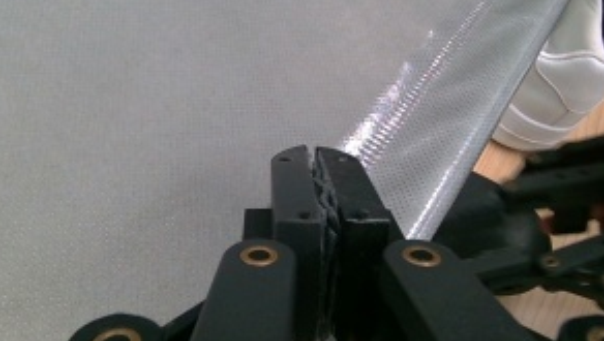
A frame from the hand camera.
Operator: If I'm looking through this camera, how far away is the spot at 346,284? I need it in inches.
Robot: 3.4
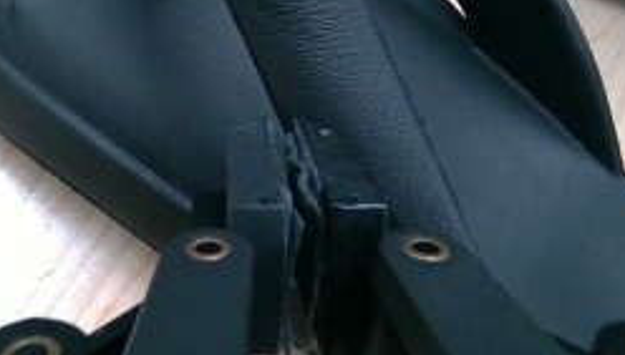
Operator: If I'm looking through this camera, how far away is the spot at 243,6? I need it in inches.
Robot: 4.0
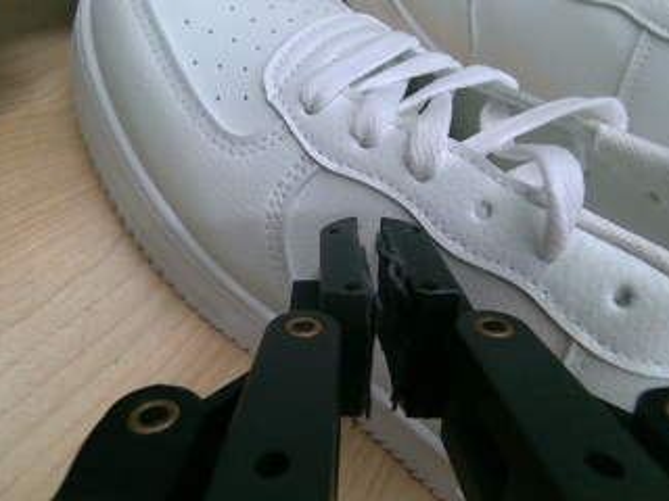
Operator: If I'm looking through this camera, how far away is the spot at 155,46? I need it in inches.
Robot: 5.0
